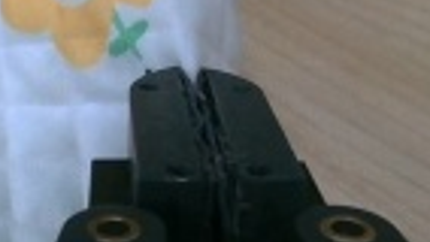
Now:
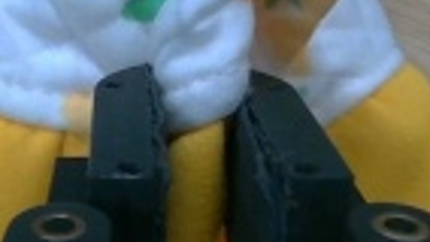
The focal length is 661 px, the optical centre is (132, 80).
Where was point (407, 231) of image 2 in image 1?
on the gripper
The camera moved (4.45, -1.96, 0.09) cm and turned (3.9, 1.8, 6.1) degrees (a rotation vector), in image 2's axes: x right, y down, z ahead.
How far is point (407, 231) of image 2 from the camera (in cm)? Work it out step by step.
In image 1: it moves with the camera, so can't triangulate
Depth by eye: about 7.0 cm
